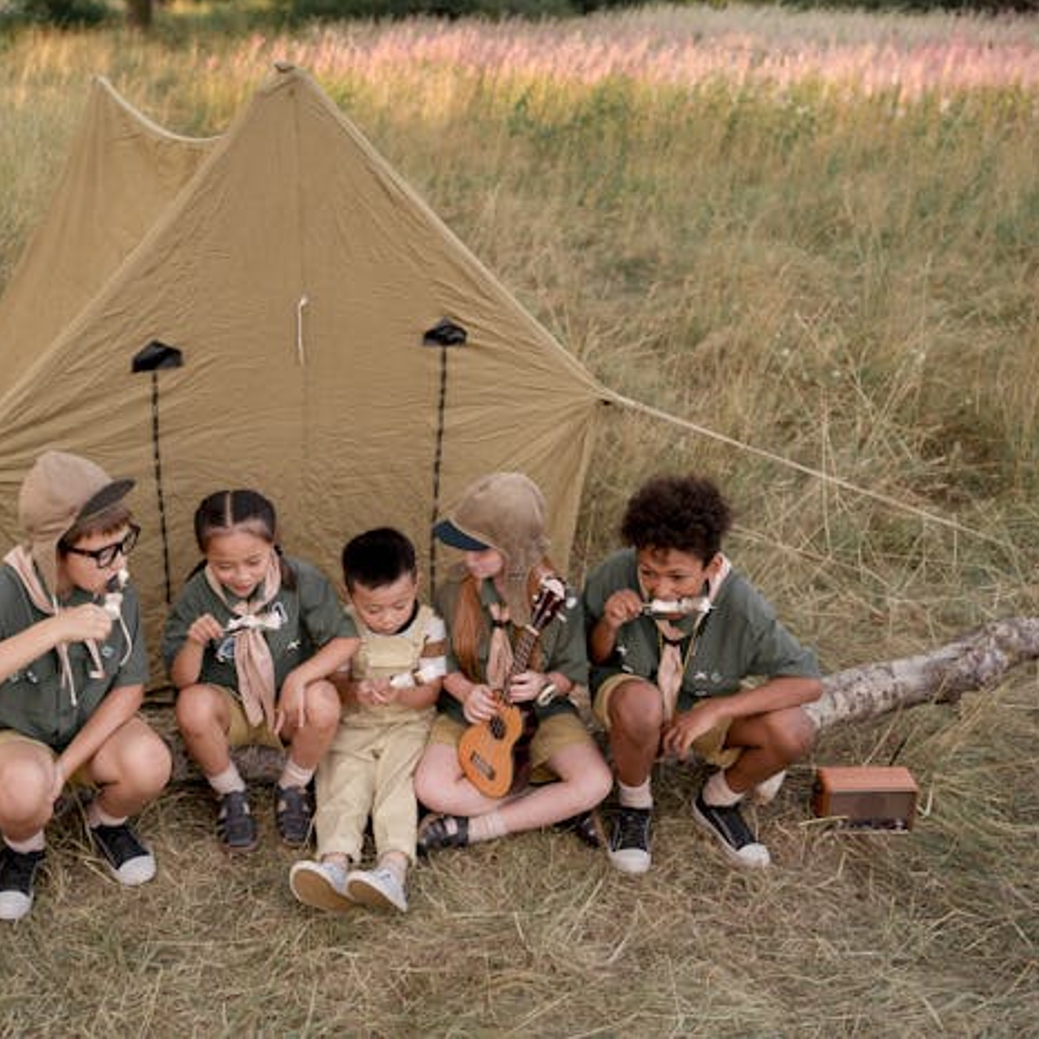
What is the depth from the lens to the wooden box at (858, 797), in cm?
306.6
